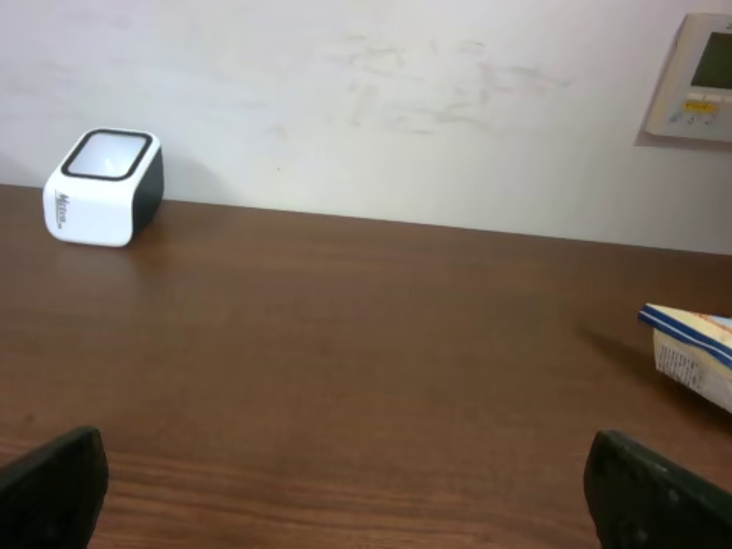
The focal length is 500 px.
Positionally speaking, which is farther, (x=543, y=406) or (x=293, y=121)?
(x=293, y=121)

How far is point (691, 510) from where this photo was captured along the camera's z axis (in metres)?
0.069

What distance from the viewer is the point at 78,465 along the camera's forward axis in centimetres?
8.3

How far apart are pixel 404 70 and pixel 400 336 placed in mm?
312

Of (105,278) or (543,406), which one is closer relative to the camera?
(543,406)

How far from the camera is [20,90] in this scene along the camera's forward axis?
561 mm

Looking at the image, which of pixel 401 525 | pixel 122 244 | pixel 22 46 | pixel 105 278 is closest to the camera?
pixel 401 525

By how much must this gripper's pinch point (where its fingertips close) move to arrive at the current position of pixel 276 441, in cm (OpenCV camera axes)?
(-5.1, 7.0, 21.2)

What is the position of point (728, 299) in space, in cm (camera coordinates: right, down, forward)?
(39.3, 2.7, 55.1)

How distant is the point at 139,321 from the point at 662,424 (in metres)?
0.405

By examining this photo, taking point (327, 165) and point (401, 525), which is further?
point (327, 165)

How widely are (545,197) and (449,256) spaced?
0.169m

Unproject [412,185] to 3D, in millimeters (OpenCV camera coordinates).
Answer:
(57, -111, 622)

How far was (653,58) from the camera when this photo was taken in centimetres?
55.3

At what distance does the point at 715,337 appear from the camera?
13.90 inches

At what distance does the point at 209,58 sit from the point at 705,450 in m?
0.582

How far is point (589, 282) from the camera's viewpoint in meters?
0.548

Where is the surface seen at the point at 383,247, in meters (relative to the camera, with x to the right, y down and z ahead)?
(0.019, -0.030, 0.562)

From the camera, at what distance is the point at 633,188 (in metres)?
0.628

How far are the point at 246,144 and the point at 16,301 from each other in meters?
0.306

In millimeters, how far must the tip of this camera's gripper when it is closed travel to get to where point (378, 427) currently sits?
242

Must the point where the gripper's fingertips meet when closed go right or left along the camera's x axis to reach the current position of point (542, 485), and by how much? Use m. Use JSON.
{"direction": "right", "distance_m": 0.111}

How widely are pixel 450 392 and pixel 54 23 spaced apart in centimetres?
56.9

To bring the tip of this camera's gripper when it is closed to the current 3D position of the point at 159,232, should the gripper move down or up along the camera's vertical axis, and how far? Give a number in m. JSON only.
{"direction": "up", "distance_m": 0.081}

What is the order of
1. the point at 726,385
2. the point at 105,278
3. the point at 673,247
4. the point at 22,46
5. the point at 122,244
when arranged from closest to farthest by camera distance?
the point at 726,385 → the point at 105,278 → the point at 122,244 → the point at 22,46 → the point at 673,247

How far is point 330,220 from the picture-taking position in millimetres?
613

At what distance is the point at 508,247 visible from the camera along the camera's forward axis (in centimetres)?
60.6
